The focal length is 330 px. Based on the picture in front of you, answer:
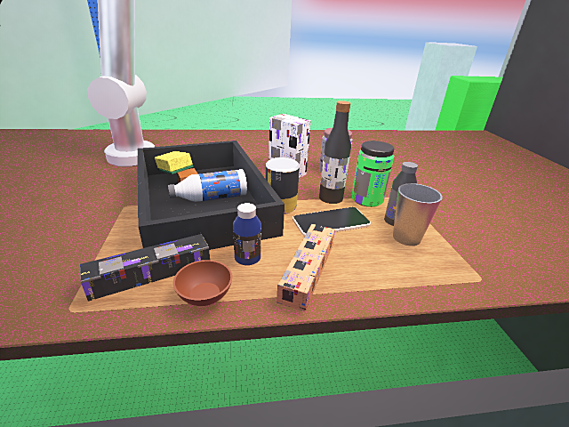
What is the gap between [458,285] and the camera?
56.1cm

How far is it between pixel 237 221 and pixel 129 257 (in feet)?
0.59

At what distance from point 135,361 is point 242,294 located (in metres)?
0.87

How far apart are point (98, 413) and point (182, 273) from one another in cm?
81.9

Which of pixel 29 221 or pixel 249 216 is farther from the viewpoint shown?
pixel 29 221

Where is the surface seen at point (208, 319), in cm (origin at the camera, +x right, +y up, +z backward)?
(-11.1, -15.5, -47.5)

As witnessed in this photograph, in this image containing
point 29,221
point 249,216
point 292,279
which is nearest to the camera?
point 292,279

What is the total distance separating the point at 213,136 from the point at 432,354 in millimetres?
1148

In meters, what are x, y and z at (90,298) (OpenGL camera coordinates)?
(-0.294, -0.128, -0.493)

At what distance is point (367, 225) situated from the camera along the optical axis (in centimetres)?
70.1

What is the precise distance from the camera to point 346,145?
0.72 meters

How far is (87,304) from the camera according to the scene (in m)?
0.49

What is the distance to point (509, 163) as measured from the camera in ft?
3.52

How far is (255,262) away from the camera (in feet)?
1.92

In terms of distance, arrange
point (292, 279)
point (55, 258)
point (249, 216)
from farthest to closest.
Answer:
point (55, 258) → point (249, 216) → point (292, 279)

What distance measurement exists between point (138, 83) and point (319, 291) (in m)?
0.75

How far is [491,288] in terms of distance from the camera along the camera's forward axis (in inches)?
21.94

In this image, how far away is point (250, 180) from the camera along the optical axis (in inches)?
31.09

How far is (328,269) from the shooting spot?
580mm

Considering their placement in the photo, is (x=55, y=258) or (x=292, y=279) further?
(x=55, y=258)

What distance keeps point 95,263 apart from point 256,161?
1.904ft

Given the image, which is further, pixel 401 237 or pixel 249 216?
pixel 401 237

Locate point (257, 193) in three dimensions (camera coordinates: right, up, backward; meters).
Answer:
(-0.062, 0.046, -0.747)
